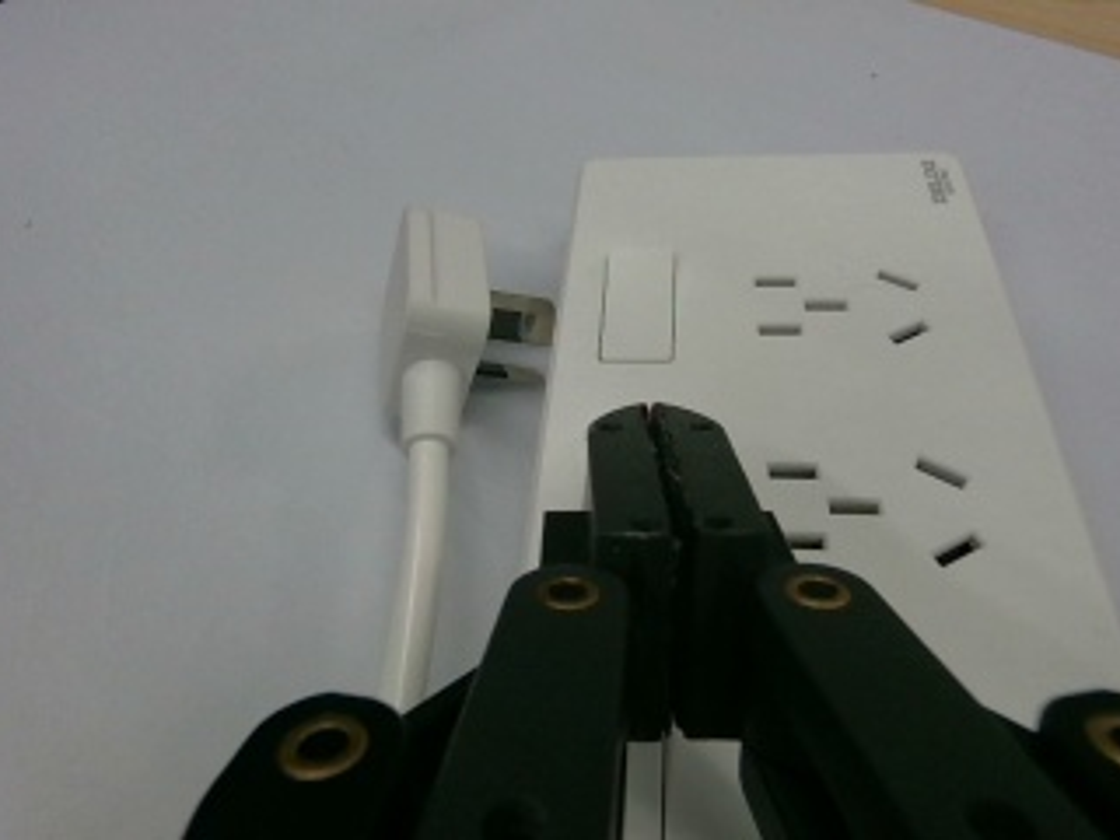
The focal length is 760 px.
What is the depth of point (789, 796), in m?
0.066
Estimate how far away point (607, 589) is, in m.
0.071
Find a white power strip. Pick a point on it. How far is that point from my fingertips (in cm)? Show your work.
Where the fingertips would meet: pixel (643, 463), depth ≈ 11.2 cm
White power strip: pixel (782, 306), depth ≈ 14.6 cm
Forward = object depth - fingertip depth = 14.6 - 11.2 = 3.4 cm
Right of the fingertips ≈ 2.9 cm
Down from the fingertips ≈ -2.8 cm
Total distance = √(forward² + right² + down²) = √(3.4² + 2.9² + (-2.8)²) = 5.3 cm
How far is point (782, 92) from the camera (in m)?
0.234
